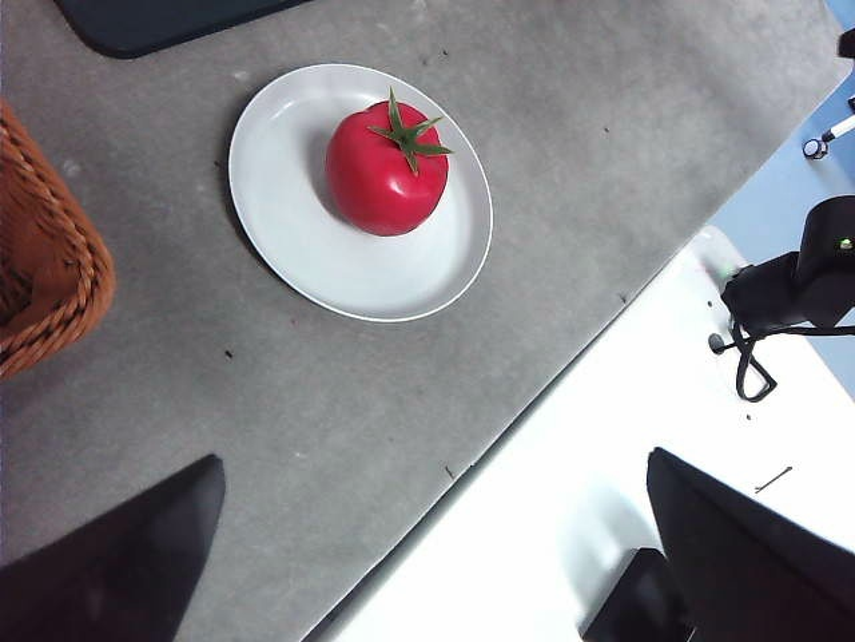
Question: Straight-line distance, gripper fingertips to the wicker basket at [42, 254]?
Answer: 0.264 m

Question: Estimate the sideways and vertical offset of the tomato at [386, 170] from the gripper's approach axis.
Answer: 0.031 m to the left, 0.029 m up

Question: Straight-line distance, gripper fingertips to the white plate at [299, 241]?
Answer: 0.296 m

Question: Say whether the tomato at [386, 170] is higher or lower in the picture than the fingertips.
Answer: higher

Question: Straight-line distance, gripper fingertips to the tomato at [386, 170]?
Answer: 0.270 m

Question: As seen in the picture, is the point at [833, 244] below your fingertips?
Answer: no

